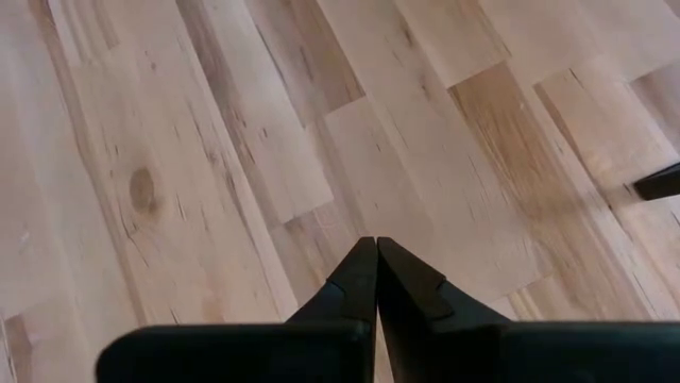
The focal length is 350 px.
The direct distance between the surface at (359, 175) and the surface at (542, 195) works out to 102 mm.
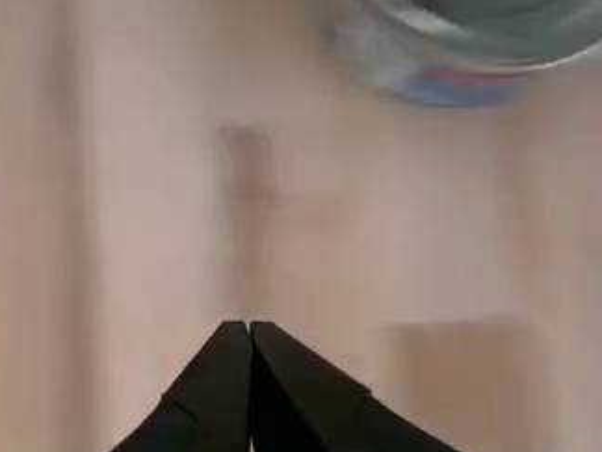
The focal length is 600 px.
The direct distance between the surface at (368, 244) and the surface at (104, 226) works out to 81 mm.
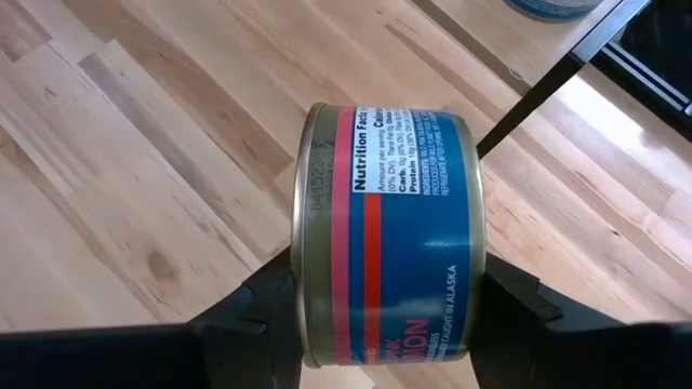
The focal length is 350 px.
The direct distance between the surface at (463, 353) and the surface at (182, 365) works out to 77 mm.
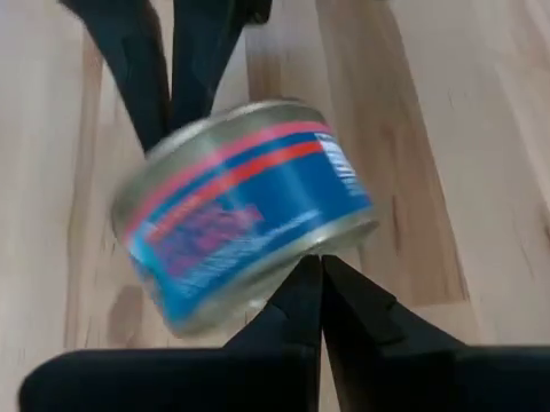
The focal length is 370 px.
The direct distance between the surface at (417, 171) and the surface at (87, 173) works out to 171 mm.
